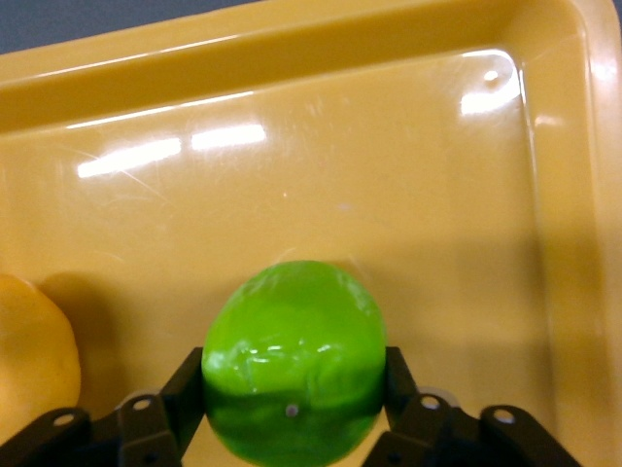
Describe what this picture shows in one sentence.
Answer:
A black gripper has its fingers on either side of a shiny green fruit-like object over a yellow tray, with part of a yellow-orange rounded object at the left edge.
Work out how far the surface at (x=607, y=54) is from the camera's viewpoint. Give it in cm.
Answer:
14.1
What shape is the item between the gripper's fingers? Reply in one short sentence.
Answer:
It is rounded, like a slightly oval ball.
Which has the larger distance to the camera, the spot at (x=291, y=360) or the spot at (x=29, y=360)?
Answer:
spot at (x=29, y=360)
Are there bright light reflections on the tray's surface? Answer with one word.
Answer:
Yes
how far the spot at (x=29, y=360) from the surface at (x=607, y=54)
Give it in cm.
Answer:
26.3
